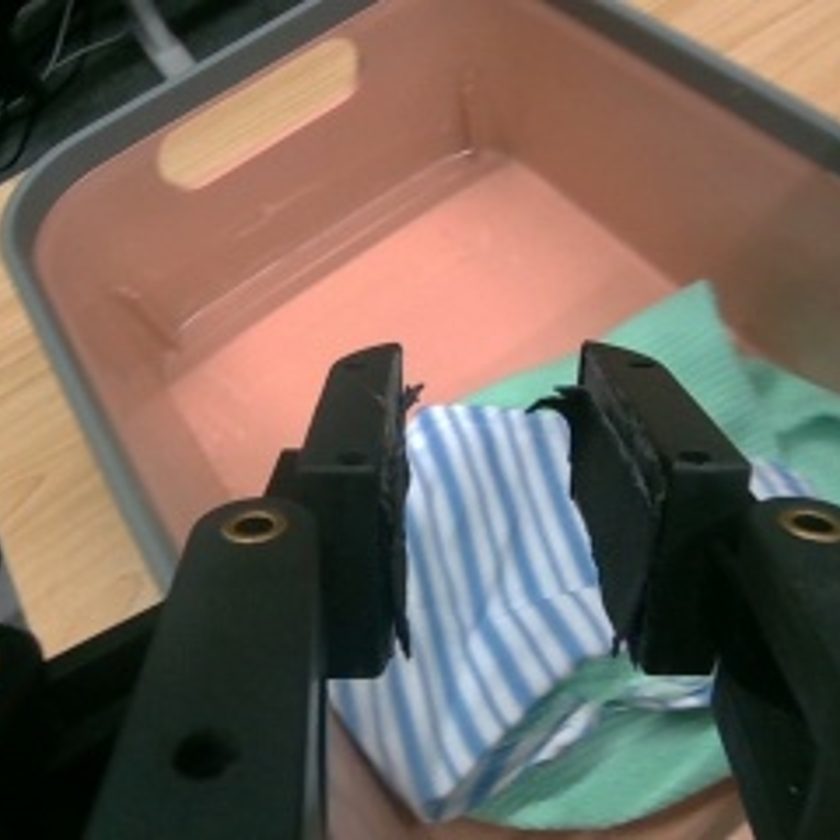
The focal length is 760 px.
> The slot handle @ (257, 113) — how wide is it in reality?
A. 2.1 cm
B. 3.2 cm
A
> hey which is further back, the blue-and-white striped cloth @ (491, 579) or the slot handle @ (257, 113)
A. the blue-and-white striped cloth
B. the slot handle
B
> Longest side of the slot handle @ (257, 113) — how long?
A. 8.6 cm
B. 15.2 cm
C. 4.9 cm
A
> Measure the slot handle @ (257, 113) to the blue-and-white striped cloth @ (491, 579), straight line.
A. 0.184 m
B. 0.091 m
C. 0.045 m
A
